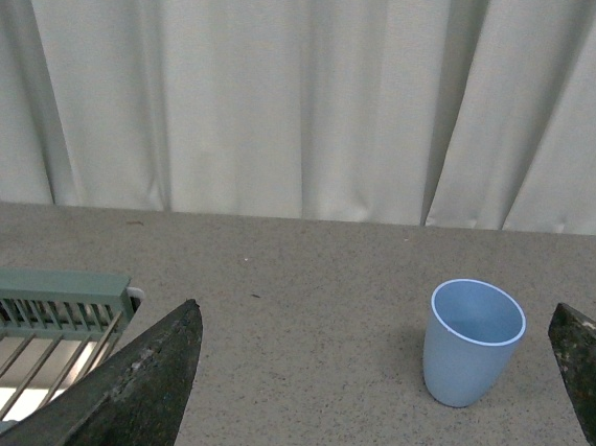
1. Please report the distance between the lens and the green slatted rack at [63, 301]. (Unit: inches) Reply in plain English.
Along the camera's viewing axis, the green slatted rack at [63, 301] is 19.3 in out.
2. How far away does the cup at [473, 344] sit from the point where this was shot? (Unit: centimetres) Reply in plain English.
The estimated depth of the cup at [473, 344] from the camera is 32.5 cm.
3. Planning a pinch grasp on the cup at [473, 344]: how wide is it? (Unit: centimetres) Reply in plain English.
The true width of the cup at [473, 344] is 7.5 cm.
